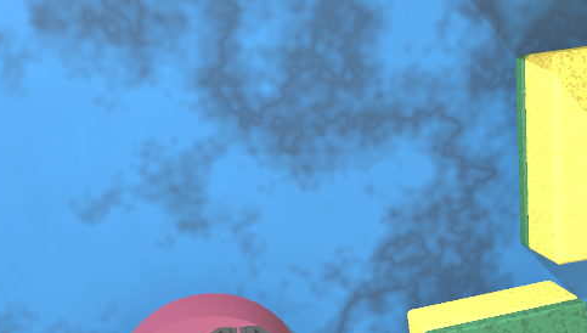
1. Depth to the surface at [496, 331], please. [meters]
0.245
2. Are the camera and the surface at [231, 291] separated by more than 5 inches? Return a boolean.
True
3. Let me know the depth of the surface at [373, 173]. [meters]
0.246
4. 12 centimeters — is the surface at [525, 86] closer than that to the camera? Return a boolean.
False
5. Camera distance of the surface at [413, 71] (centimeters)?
23.9
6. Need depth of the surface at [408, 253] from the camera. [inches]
10.2
